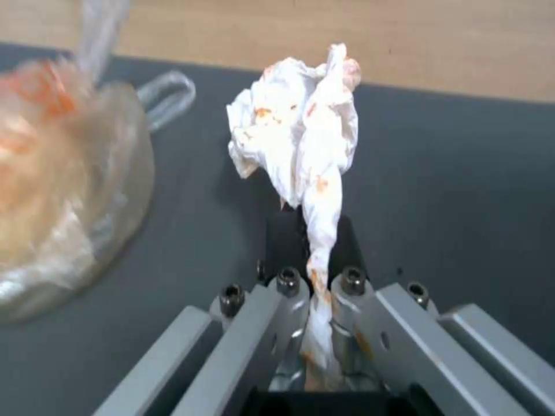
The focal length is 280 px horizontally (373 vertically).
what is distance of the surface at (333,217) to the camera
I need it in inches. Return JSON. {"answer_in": 4.2}
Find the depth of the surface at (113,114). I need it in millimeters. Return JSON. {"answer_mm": 120}
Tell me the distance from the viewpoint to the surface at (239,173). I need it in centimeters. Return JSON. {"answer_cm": 15.2}
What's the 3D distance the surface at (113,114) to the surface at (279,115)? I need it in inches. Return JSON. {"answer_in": 2.9}
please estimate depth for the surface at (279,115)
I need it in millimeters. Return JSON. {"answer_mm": 136}
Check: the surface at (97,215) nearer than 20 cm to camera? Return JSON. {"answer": true}
